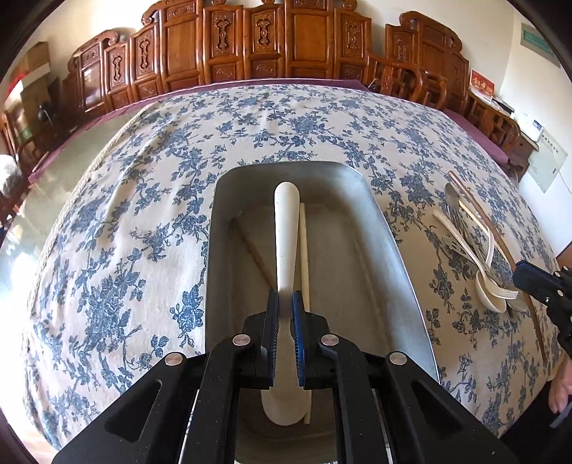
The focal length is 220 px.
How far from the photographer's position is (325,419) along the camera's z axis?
11.4 cm

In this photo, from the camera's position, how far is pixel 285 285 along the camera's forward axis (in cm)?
12.2

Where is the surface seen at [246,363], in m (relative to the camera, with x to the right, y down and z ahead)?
(-0.015, 0.045, 0.073)

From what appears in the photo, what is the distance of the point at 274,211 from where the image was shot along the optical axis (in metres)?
0.215

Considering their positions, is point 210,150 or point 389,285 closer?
point 389,285

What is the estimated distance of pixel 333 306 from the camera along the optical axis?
6.47 inches

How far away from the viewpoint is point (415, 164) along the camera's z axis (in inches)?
11.49

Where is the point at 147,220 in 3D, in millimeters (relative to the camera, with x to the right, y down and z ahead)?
(-156, -25, 211)

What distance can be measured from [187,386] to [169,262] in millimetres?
146

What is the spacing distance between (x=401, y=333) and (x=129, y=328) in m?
0.215

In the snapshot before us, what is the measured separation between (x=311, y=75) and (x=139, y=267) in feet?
4.096

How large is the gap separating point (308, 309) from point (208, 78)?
4.257 feet

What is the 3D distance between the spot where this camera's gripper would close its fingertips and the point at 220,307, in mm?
42

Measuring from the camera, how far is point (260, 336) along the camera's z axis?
8.7 cm

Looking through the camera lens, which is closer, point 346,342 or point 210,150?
point 346,342

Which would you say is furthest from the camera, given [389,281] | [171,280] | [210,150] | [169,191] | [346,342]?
[210,150]

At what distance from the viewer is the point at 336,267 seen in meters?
0.184

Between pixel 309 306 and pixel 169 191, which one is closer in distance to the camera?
pixel 309 306

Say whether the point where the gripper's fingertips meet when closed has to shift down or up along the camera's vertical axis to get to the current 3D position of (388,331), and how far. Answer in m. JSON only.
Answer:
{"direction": "down", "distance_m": 0.033}

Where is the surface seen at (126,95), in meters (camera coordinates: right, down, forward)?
(-0.987, -0.917, 0.856)

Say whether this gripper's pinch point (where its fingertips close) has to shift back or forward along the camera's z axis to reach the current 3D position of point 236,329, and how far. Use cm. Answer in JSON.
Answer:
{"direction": "forward", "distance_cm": 2.1}

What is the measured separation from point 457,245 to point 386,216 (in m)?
0.099

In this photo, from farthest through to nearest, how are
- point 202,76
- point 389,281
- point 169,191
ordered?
point 202,76 → point 169,191 → point 389,281

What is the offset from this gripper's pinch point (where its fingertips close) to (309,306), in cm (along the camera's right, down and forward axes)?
(1.9, 1.4, 3.3)

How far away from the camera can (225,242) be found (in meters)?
0.173

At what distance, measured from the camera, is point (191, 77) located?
2.913 feet

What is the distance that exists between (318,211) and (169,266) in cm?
15.3
